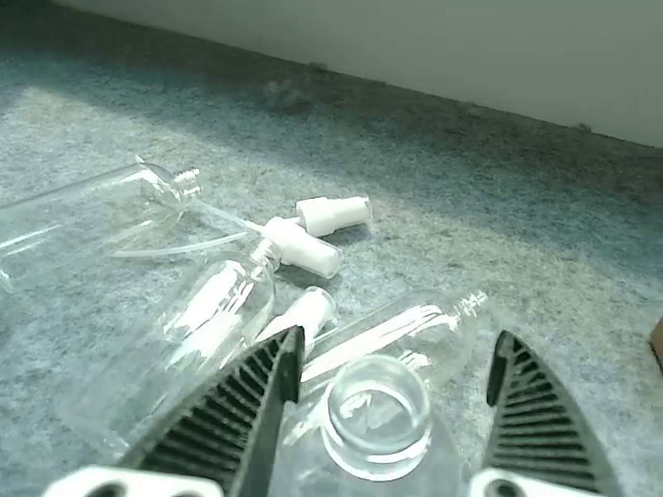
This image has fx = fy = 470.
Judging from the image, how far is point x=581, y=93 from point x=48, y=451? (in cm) 41.8 centimeters.
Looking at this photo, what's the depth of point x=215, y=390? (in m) 0.099 meters.
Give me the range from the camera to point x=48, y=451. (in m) 0.177 meters.
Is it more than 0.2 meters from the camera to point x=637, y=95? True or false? True.
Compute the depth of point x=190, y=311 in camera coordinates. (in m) 0.193 meters.
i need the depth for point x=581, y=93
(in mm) 379 millimeters.
